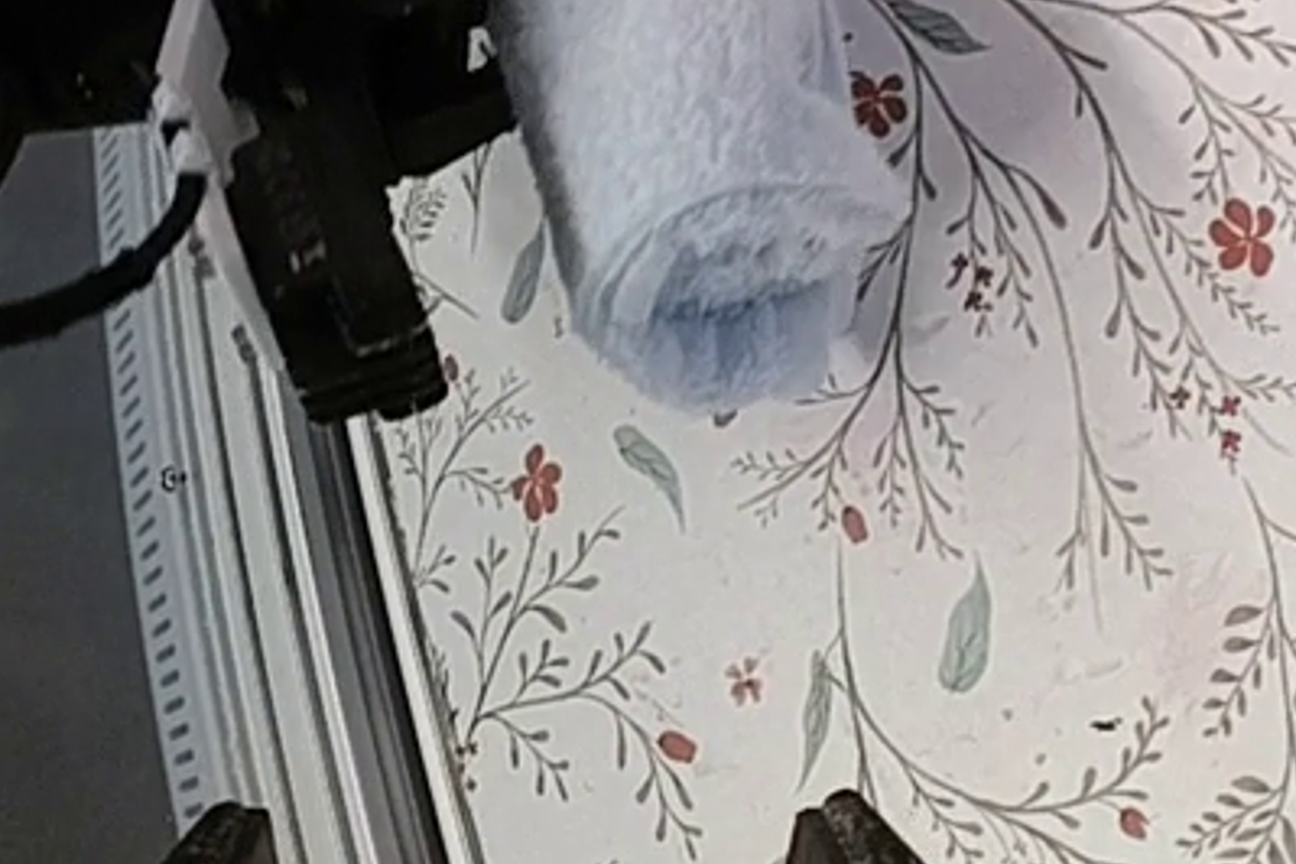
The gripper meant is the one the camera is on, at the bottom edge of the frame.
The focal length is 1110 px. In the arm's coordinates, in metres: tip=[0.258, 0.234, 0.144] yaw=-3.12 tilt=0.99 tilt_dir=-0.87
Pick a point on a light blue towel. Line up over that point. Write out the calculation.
Light blue towel: pixel (719, 196)
Going straight down, the gripper lands at: (1029, 679)
Error right in the image ≈ -0.016 m
Error up in the image ≈ 0.083 m
Image right, in the arm's axes = (cos(yaw), sin(yaw)) = (cos(-3.12), sin(-3.12)) = (-1.000, -0.022)
Image up, in the arm's axes = (-sin(yaw), cos(yaw)) = (0.022, -1.000)
Move = error right × image right + error up × image up = -0.016 × (-1.000, -0.022) + 0.083 × (0.022, -1.000) = (0.018, -0.083) m
Goal = tip + move = (0.258, 0.234) + (0.018, -0.083) = (0.276, 0.151) m
Length of the move = √(0.018² + (-0.083)²) = 0.085 m
Lined up before the move (within 0.02 m)? 0.085 ≥ 0.02, so no
